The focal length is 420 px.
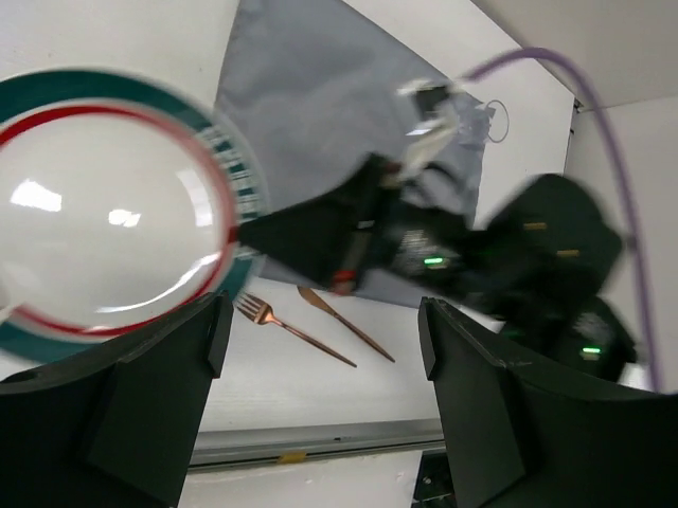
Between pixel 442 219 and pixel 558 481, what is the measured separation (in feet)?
0.78

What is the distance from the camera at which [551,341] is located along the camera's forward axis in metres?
0.27

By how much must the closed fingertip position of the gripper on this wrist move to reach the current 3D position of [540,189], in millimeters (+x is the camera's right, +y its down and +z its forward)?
(118, -54, 80)

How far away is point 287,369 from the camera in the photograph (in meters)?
0.52

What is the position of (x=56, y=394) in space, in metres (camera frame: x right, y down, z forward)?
(-0.044, 0.021, 0.064)

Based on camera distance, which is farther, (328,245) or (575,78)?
(575,78)

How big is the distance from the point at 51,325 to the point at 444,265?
0.863ft

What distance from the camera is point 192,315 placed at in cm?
12.1

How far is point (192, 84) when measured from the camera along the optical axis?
1.421 ft

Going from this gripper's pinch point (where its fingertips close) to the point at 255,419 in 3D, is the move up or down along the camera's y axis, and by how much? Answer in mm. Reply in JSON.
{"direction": "down", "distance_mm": 179}

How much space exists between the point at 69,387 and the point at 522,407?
0.08 m

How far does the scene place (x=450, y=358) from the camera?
117 mm

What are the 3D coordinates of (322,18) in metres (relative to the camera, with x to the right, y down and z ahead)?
(-0.021, -0.298, 0.514)

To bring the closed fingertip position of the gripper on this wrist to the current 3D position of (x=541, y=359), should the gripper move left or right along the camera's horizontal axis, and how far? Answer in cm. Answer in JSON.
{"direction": "right", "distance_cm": 5.1}

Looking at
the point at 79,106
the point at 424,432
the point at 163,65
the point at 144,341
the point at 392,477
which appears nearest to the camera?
the point at 144,341

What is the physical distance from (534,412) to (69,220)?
0.29 meters

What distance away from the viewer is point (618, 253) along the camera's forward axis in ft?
0.73

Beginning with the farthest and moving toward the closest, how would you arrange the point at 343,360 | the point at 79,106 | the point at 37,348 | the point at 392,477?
the point at 392,477, the point at 343,360, the point at 37,348, the point at 79,106

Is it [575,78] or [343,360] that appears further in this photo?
[575,78]

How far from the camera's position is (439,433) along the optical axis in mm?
706

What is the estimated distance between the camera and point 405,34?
1.974 ft

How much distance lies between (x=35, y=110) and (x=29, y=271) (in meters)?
0.10

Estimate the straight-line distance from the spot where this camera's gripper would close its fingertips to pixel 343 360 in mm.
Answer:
440

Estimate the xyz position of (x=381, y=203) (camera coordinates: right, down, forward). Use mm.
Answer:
(28, -36, 276)

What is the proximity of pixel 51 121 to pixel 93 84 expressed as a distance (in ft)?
0.11

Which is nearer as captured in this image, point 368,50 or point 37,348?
point 37,348

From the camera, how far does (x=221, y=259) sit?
1.042ft
